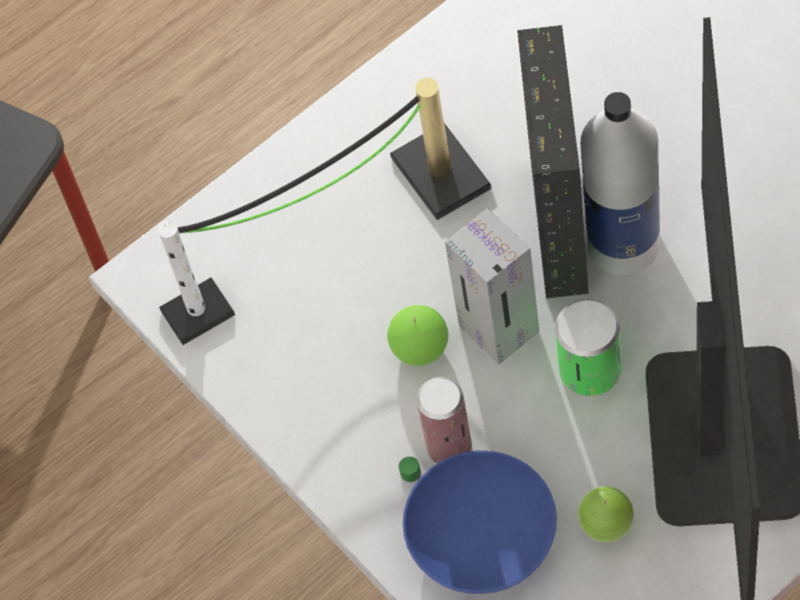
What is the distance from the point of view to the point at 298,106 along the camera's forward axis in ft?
13.850

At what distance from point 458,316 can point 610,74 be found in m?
0.401

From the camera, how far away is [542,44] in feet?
9.271

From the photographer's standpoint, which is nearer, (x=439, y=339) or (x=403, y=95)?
(x=439, y=339)

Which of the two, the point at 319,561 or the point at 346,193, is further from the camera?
the point at 319,561

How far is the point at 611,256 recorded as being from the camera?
116.78 inches

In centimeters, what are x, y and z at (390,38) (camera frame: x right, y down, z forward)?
(-1.6, -44.7, 426.9)

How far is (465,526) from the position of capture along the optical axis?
2.860 meters

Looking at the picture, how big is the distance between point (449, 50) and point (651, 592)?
0.781 meters

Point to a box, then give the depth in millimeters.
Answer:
[554,160], 2751 millimeters

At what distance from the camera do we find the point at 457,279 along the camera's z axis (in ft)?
9.410

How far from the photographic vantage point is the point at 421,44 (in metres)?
3.191

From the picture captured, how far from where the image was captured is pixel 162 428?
3.955m

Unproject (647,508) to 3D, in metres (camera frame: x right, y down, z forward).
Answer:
(0.283, 0.238, 2.853)

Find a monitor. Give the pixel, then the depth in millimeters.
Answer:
[716,400], 2741 millimeters

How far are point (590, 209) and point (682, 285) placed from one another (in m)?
0.167

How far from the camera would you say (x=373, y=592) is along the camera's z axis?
378.5cm

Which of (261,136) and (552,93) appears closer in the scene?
(552,93)

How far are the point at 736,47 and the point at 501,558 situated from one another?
0.749 meters
